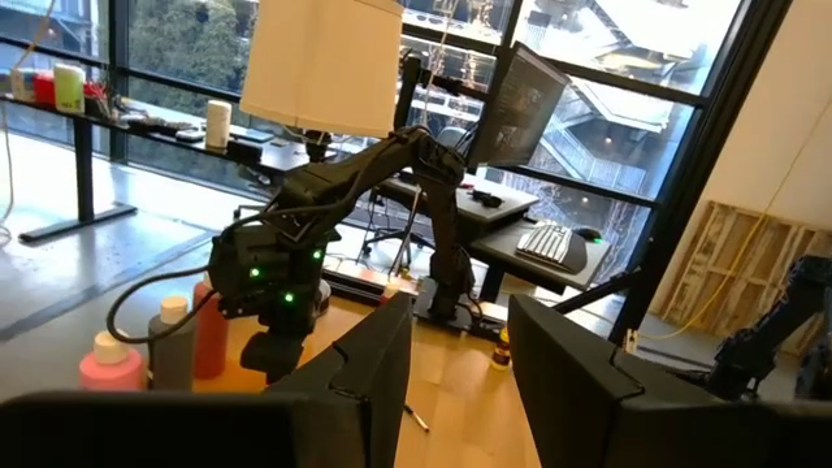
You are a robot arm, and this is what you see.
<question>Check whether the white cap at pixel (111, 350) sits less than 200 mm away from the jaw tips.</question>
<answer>no</answer>
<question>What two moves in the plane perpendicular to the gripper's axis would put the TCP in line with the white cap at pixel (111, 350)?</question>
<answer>307 mm to the left, then 181 mm down</answer>
